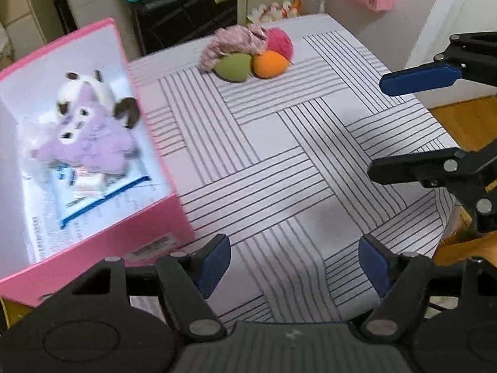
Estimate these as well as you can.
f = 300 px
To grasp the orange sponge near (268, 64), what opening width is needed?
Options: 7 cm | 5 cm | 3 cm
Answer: 5 cm
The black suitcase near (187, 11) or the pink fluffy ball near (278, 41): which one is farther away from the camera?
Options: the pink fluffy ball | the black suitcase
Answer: the black suitcase
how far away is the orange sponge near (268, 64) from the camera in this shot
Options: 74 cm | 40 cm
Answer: 40 cm
